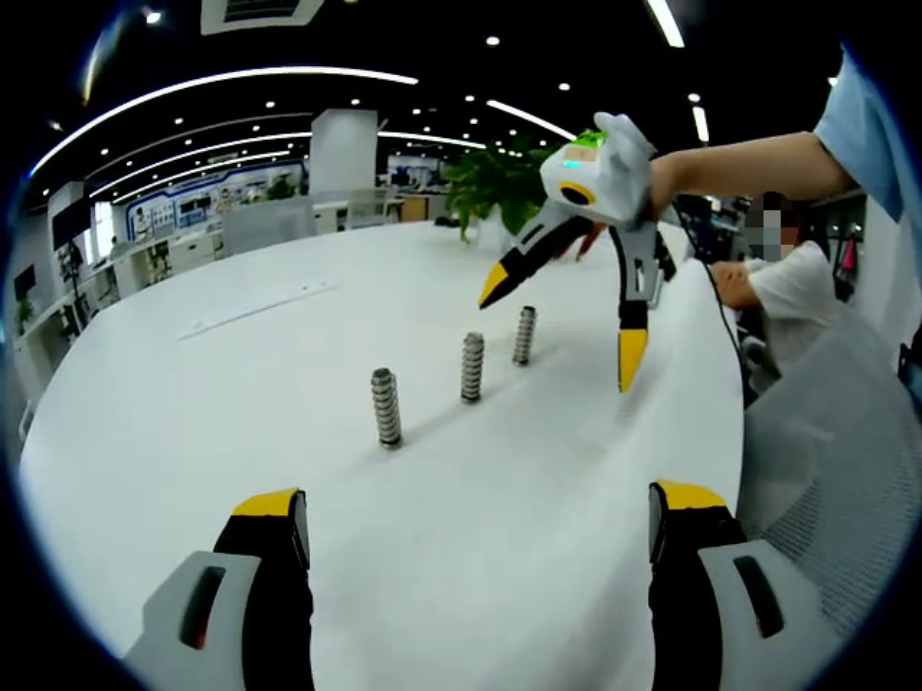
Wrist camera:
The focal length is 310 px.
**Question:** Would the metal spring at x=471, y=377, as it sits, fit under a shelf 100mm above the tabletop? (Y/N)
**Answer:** Y

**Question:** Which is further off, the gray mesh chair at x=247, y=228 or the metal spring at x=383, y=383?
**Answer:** the gray mesh chair

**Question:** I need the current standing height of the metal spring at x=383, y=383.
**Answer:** 58mm

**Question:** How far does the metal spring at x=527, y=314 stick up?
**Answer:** 57mm

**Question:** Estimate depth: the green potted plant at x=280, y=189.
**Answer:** 2198mm

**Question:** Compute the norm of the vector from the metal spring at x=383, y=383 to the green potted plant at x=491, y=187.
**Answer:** 596mm

